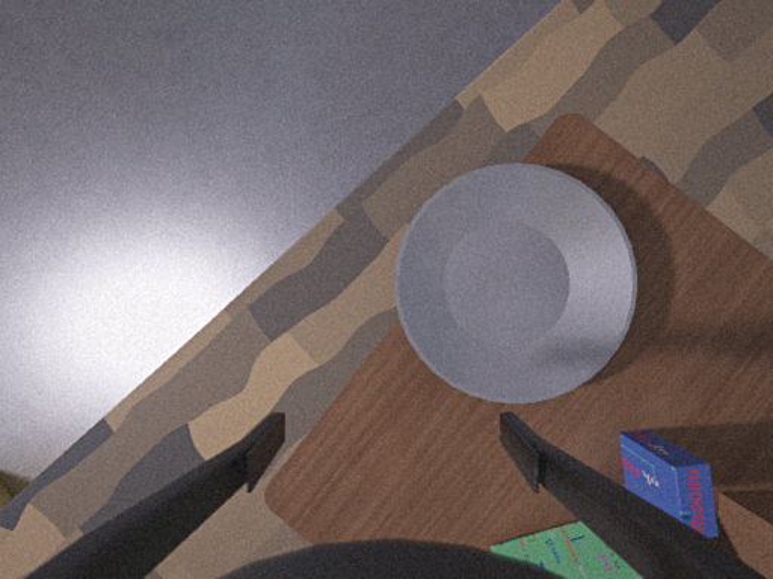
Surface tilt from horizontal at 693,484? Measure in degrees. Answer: 0 degrees.
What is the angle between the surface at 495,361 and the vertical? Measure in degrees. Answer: 61 degrees.
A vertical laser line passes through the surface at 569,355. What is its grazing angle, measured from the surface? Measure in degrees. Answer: 58 degrees.
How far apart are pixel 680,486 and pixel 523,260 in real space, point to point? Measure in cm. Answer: 15.6 centimeters.
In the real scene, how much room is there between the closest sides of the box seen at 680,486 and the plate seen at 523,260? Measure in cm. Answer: 5.3 centimeters.
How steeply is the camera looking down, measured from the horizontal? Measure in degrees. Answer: 88 degrees.
